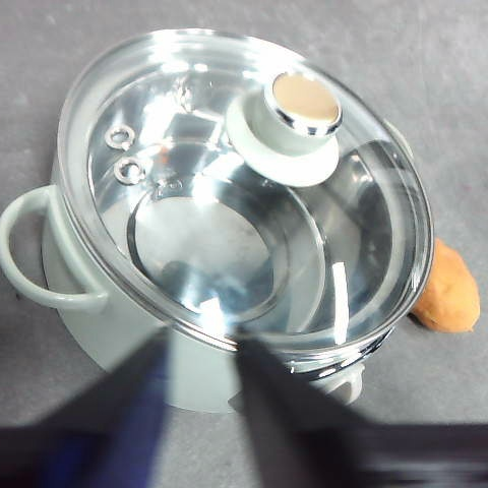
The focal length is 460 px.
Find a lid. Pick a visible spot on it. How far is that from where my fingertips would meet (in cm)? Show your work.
Where the fingertips would meet: at (202, 338), depth ~ 13.3 cm
Lid: at (246, 194), depth ~ 40.5 cm
Forward = object depth - fingertip depth = 40.5 - 13.3 = 27.2 cm
Right of the fingertips ~ 3.8 cm
Down from the fingertips ~ -7.1 cm
Distance = sqrt(forward**2 + right**2 + down**2) = sqrt(27.2**2 + 3.8**2 + (-7.1)**2) = 28.4 cm
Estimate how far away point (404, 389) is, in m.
0.403
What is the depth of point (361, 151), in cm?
34.7
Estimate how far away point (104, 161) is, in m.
0.289
